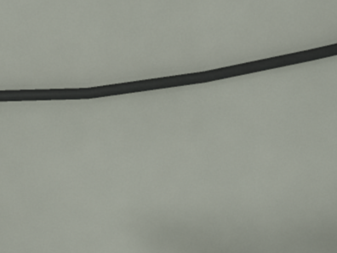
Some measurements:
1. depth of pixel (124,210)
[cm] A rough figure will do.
approx. 16 centimetres
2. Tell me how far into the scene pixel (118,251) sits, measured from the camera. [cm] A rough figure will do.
approx. 17 centimetres
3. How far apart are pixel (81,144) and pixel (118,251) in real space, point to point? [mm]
approx. 52 millimetres
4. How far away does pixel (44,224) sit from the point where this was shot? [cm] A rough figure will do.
approx. 17 centimetres
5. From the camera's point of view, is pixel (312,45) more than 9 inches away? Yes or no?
no
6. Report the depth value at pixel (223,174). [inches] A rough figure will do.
approx. 6 inches
